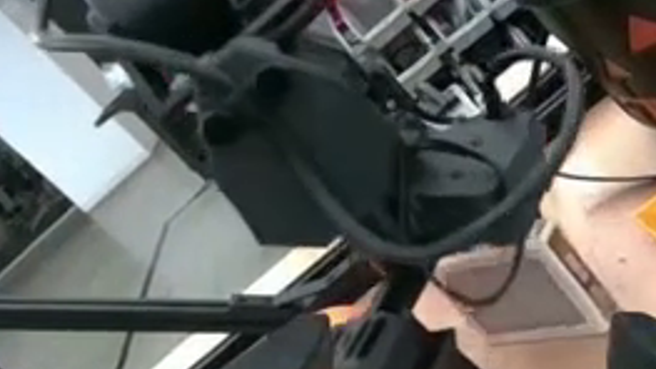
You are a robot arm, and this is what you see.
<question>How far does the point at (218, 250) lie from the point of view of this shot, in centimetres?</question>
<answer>Close to 385.1 cm.</answer>
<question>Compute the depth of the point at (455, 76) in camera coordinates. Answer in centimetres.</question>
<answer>222.9 cm.</answer>
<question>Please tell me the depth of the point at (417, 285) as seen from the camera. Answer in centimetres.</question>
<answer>Somewhere near 37.1 cm.</answer>
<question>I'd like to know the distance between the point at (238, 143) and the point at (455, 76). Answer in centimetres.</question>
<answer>It comes to 199.7 cm.</answer>
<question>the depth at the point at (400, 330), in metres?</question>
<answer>Roughly 0.347 m.</answer>
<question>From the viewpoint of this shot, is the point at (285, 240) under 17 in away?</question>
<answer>yes</answer>
